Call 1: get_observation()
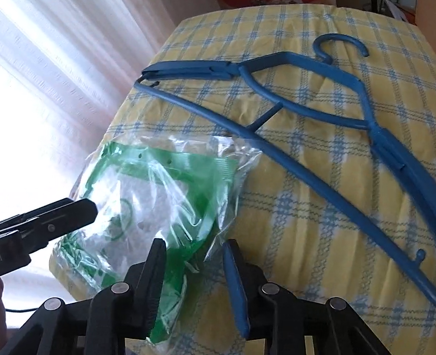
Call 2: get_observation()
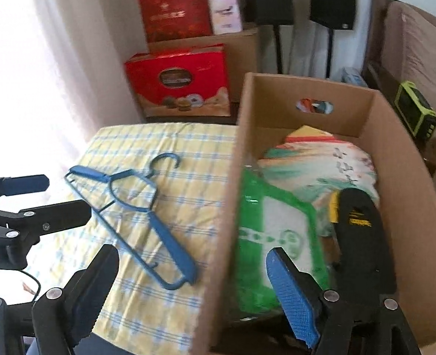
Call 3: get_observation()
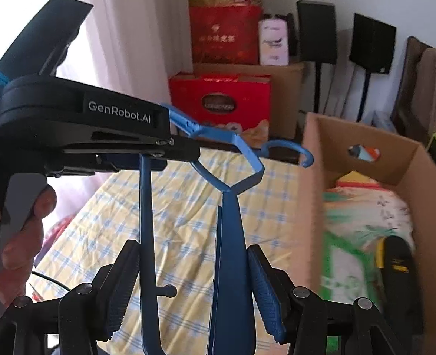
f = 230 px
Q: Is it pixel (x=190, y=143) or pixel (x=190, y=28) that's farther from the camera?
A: Pixel (x=190, y=28).
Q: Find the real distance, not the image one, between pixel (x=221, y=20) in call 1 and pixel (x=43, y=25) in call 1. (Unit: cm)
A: 27.3cm.
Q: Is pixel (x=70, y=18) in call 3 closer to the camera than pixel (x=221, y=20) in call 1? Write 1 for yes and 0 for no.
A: 1
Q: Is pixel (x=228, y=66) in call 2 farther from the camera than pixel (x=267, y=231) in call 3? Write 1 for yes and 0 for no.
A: 1
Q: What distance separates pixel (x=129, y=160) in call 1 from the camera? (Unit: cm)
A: 17.8cm.
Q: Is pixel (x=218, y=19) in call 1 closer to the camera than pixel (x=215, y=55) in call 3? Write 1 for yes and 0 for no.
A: 1
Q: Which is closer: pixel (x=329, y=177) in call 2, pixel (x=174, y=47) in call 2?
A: Pixel (x=329, y=177) in call 2.
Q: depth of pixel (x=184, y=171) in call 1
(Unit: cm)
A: 15.0cm.
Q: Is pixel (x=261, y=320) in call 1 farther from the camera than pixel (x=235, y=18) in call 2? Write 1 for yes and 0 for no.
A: 0
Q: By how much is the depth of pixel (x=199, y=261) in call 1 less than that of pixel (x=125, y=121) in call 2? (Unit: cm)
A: 52.3cm.
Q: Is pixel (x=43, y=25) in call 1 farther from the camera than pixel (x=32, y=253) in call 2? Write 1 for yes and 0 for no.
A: 0
